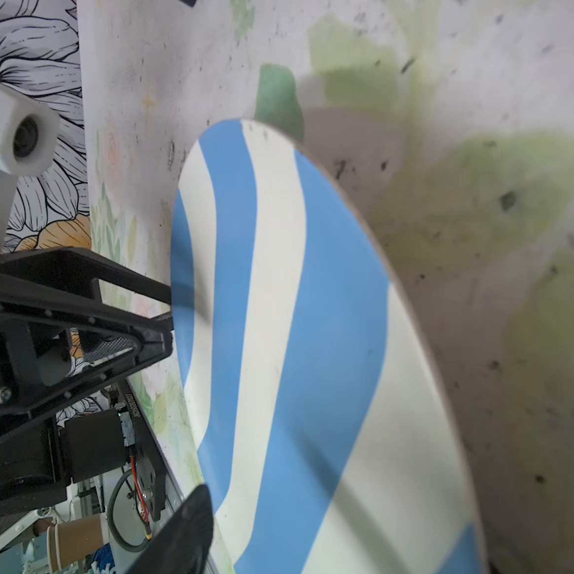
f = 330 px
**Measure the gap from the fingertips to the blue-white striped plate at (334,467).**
approx. 1 centimeter

